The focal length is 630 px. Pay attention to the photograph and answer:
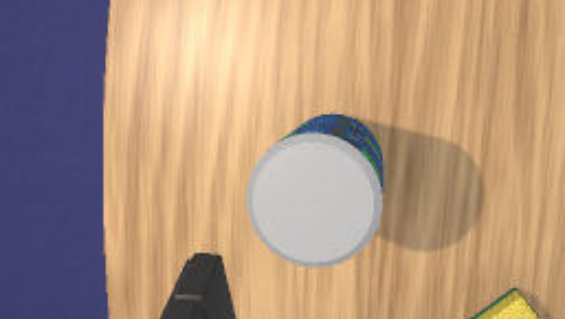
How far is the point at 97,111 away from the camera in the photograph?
1.315 metres

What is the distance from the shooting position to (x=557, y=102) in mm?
385

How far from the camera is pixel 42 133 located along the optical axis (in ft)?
4.412

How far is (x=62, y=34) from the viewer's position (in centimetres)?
130.4
